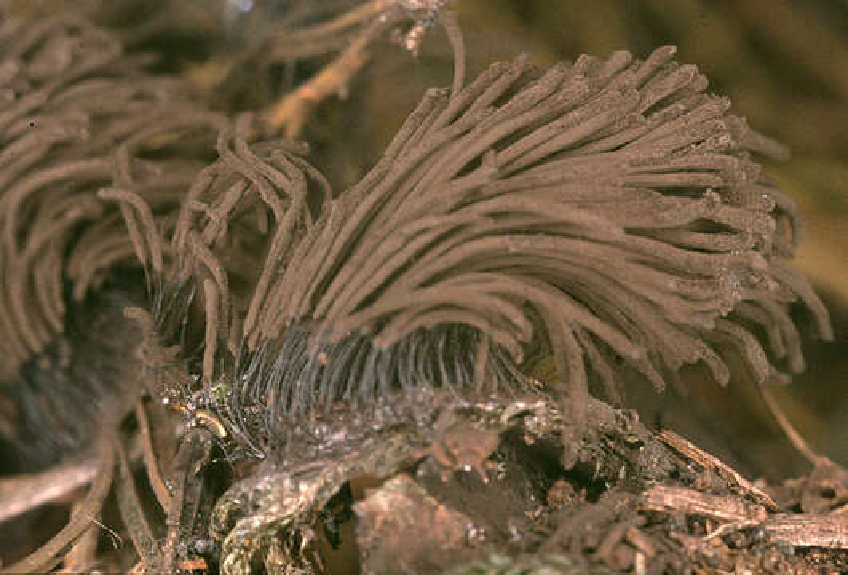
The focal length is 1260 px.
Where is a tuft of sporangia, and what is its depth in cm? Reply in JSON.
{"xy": [535, 253], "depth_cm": 3.1}
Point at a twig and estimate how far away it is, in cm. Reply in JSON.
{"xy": [324, 82], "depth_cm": 4.5}
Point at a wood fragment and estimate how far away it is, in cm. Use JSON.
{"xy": [716, 467], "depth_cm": 3.4}
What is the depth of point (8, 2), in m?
0.046
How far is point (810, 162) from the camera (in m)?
0.044
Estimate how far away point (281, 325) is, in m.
0.032
